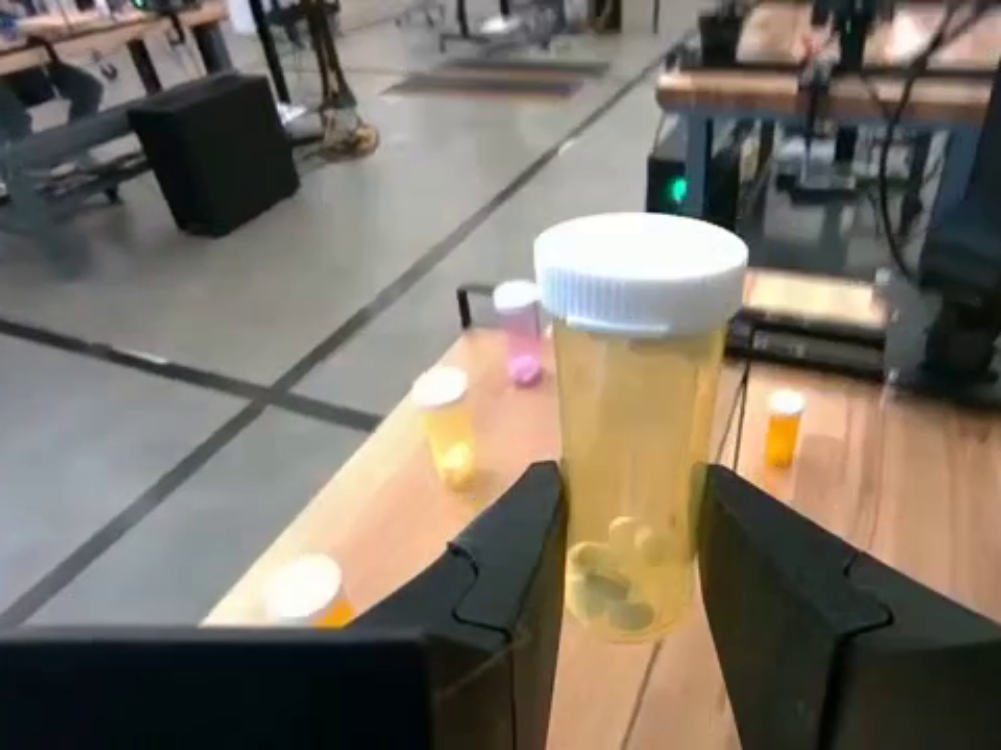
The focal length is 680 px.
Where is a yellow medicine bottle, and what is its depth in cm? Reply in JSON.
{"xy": [643, 271], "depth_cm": 8.0}
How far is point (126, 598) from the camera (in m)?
1.48
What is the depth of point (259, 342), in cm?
227.1
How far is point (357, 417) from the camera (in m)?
1.93
